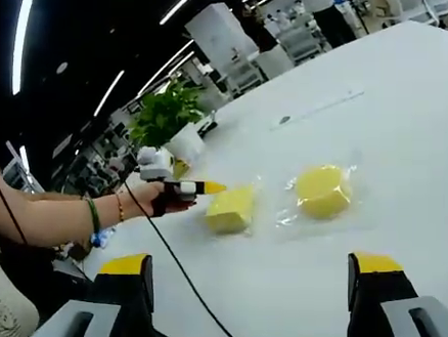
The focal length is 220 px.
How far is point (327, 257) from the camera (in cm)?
24.2
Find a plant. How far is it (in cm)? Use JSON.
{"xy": [170, 110], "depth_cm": 78.7}
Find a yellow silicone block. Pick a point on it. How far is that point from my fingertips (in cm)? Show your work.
Where the fingertips would meet: at (267, 250), depth ~ 12.8 cm
Yellow silicone block: at (322, 188), depth ~ 28.8 cm
Forward = object depth - fingertip depth = 28.8 - 12.8 = 16.0 cm
Right of the fingertips ~ 9.0 cm
Down from the fingertips ~ -1.8 cm
Straight-line distance = sqrt(forward**2 + right**2 + down**2) = sqrt(16.0**2 + 9.0**2 + (-1.8)**2) = 18.4 cm
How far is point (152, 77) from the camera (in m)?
4.977
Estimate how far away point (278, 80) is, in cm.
104.7
